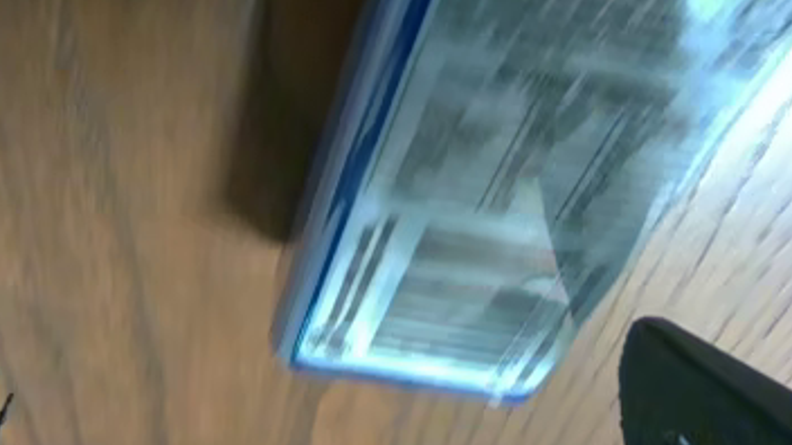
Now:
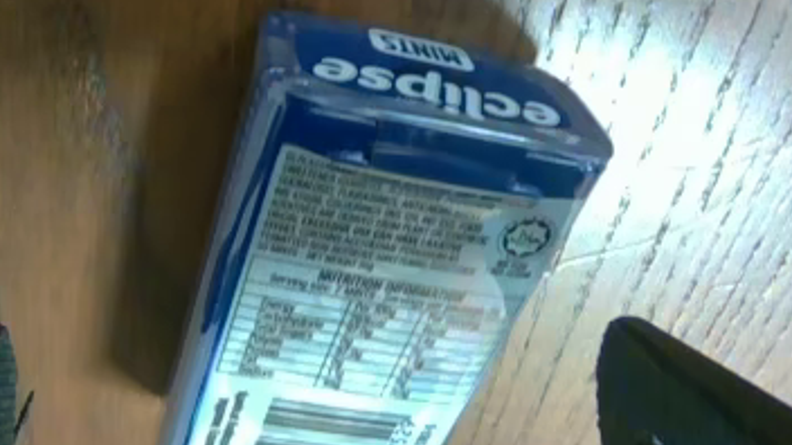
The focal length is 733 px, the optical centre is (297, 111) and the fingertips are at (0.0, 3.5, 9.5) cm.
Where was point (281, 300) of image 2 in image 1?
[449, 102]
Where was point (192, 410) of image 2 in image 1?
[331, 243]
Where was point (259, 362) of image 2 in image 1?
[417, 180]
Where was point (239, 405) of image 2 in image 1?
[387, 233]
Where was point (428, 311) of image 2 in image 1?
[627, 115]
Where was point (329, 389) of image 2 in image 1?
[492, 219]
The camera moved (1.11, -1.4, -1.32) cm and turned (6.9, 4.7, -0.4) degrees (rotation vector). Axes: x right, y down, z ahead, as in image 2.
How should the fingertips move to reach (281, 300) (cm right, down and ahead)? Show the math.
Match in image 1: (449, 102)
Lens distortion: small
Corrected for the turn = (449, 102) rotated by (-6.9, -4.7, 0.4) degrees = (388, 191)
Parallax in y = 191 - 300 = -109 px
Pixels from centre = 191 - 111 = 80 px
Depth = (focal length * move down - pixels from centre * move ahead) / parallax = (733 * (-1.4) - 80 * (-1.32)) / (-109) = (-1026.2 - (-105.6)) / (-109) = -920.6 / (-109) = 8.4 cm
Right of the camera = (x - centre x) * depth / focal length = (281 - 297) * 8.4 / 733 = -0.2 cm
Down from the camera = (y - centre y) * depth / focal length = (300 - 111) * 8.4 / 733 = 2.2 cm
Offset = (right, down, depth) - fingertips = (-0.2, 2.2, 8.4) - (0.0, 3.5, 9.5) = (-0.2, -1.3, -1.1) cm
Is that point where the fingertips would close? maybe
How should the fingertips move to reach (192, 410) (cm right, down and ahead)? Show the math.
Match in image 1: (331, 243)
Lens distortion: small
Corrected for the turn = (331, 243) rotated by (-6.9, -4.7, 0.4) degrees = (270, 337)
Parallax in x = 270 - 192 = 78 px
Pixels from centre = 270 - 297 = -27 px
Depth = (focal length * move right - pixels from centre * move ahead) / parallax = (733 * 1.11 - (-27) * (-1.32)) / 78 = (813.63 - 35.64) / 78 = 777.99 / 78 = 10.0 cm
Right of the camera = (x - centre x) * depth / focal length = (192 - 297) * 10.0 / 733 = -1.4 cm
Down from the camera = (y - centre y) * depth / focal length = (410 - 111) * 10.0 / 733 = 4.1 cm
Offset = (right, down, depth) - fingertips = (-1.4, 4.1, 10.0) - (0.0, 3.5, 9.5) = (-1.4, 0.6, 0.5) cm
Is that point where the fingertips would close? yes
